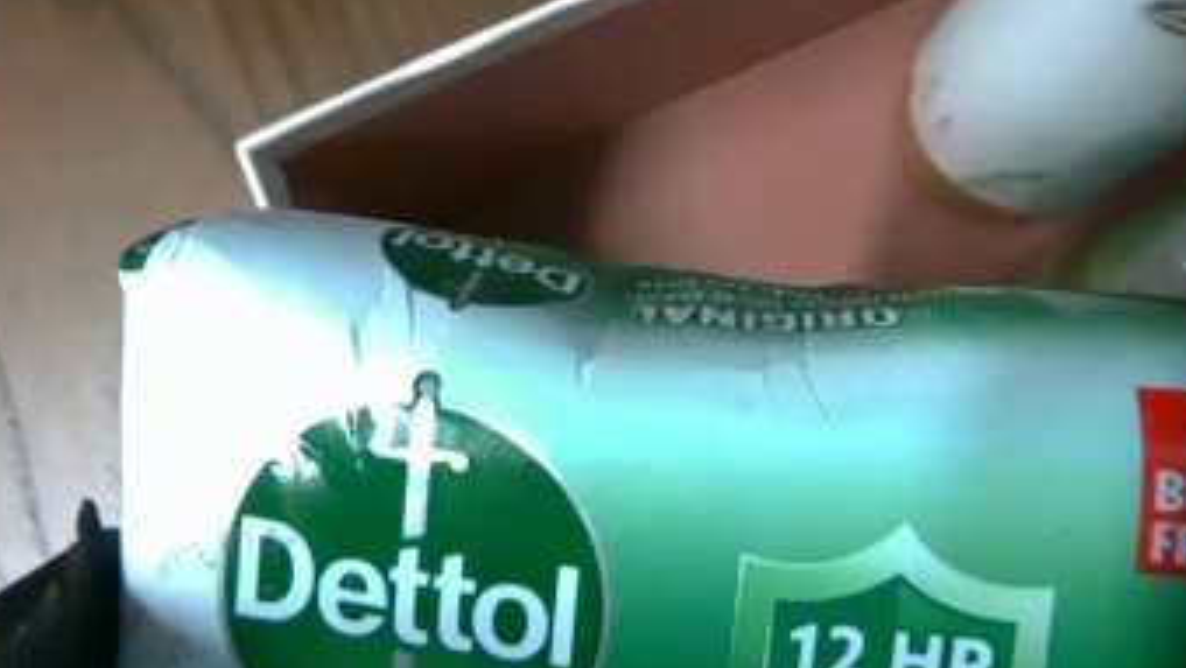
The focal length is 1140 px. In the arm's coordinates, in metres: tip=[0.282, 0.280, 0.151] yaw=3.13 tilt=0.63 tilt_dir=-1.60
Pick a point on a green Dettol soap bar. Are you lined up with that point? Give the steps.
Green Dettol soap bar: at (645, 557)
Spot straight below the gripper: (666, 631)
Offset right in the image: about -0.001 m
Offset up in the image: about 0.008 m
Image right, in the arm's axes = (cos(yaw), sin(yaw)) = (cos(3.13), sin(3.13)) = (-1.000, 0.012)
Image up, in the arm's axes = (-sin(yaw), cos(yaw)) = (-0.012, -1.000)
Move = offset right * image right + offset up * image up = -0.001 * (-1.000, 0.012) + 0.008 * (-0.012, -1.000) = (0.001, -0.008) m
Goal = tip + move = (0.282, 0.280) + (0.001, -0.008) = (0.283, 0.272) m
Distance to move = sqrt(0.001^2 + (-0.008)^2) = 0.008 m
Lined up (within 0.02 m)? 0.008 < 0.02, so yes
